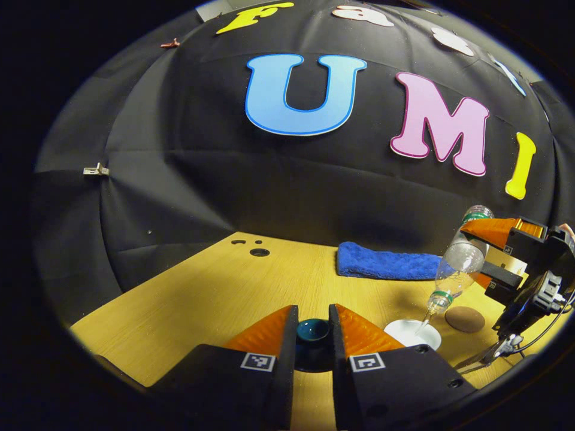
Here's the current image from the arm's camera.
### Tell me the distance from the camera to the point at 298,90.
38.8cm.

### Of the white teacup at pixel 412,333 and the dark teal teacup lid at pixel 312,330, which has the smaller depth?
The dark teal teacup lid.

### What's the spatial distance between the point at 460,183 and the white teacup at pixel 412,333?
48.3cm.

### I want to know how far the tabletop at pixel 207,293 is from the camera.
29.2cm.

### Estimate the distance between the camera and the point at 184,309.
23.3cm.

### I'm trying to tell which is farther from the camera, the point at 387,276 or the point at 353,341.
The point at 387,276.

### which one is more distant the point at 450,139 or the point at 175,203
The point at 175,203.

